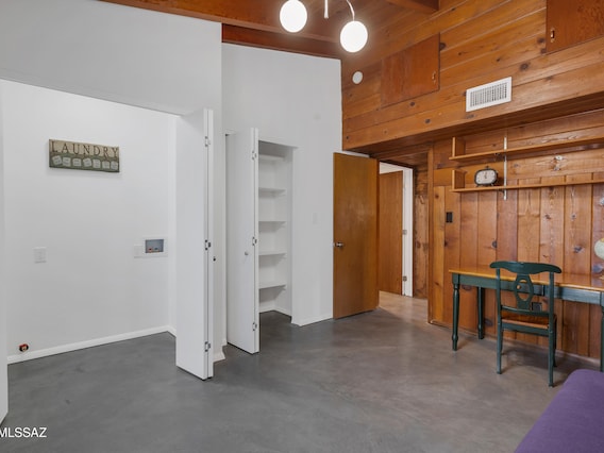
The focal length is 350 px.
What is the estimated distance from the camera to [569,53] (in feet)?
8.83

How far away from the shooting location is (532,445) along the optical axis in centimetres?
120

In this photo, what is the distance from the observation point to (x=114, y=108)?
3.45 m

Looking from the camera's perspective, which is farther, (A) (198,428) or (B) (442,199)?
(B) (442,199)

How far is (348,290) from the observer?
4.47 meters

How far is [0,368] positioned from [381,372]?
262cm

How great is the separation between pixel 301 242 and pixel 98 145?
2.37m

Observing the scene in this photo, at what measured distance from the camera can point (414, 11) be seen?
11.8 ft

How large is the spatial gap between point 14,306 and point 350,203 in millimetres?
3608

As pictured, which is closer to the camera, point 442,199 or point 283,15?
point 283,15

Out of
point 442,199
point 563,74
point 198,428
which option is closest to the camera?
point 198,428

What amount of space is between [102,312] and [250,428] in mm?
2185

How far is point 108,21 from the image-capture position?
8.08ft

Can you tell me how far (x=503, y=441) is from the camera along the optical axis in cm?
198

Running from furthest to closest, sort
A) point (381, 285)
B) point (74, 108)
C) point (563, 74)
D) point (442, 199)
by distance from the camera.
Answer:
point (381, 285)
point (442, 199)
point (74, 108)
point (563, 74)

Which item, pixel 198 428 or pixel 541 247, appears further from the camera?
pixel 541 247

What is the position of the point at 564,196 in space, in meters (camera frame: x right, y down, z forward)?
(2.37, -0.27, 3.18)

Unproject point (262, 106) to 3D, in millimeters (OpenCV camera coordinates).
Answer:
(-439, -1312, 3791)

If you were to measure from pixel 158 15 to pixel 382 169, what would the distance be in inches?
164

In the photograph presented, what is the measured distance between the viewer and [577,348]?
3134 millimetres

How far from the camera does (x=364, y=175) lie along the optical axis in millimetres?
4645

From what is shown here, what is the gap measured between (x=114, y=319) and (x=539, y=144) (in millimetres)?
4429

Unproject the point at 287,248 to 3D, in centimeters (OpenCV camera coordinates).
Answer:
(-19, 29, 453)
